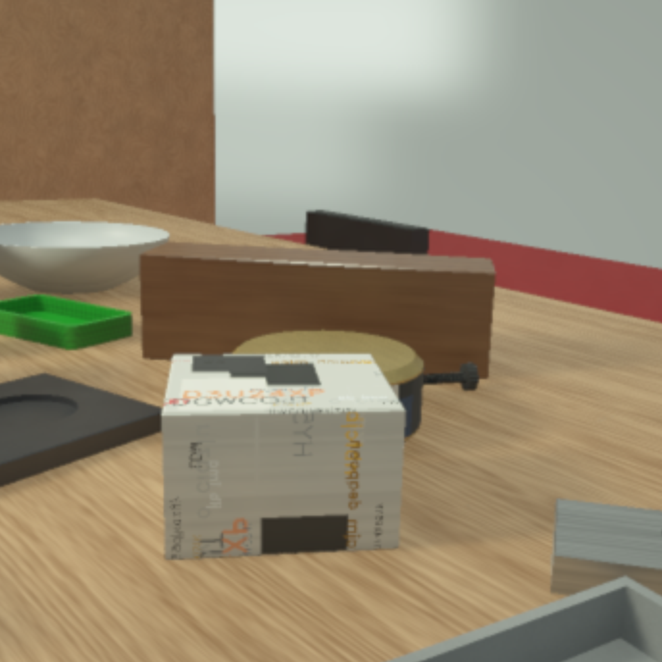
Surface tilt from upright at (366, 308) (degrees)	0 degrees
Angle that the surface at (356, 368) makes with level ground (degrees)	0 degrees
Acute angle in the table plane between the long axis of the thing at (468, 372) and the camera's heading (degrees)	74 degrees
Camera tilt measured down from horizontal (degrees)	14 degrees
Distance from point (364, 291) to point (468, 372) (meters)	0.071 m
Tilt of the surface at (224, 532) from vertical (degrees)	0 degrees
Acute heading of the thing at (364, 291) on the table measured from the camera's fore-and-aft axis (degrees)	83 degrees
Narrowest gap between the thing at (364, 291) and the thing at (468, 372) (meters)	0.014 m
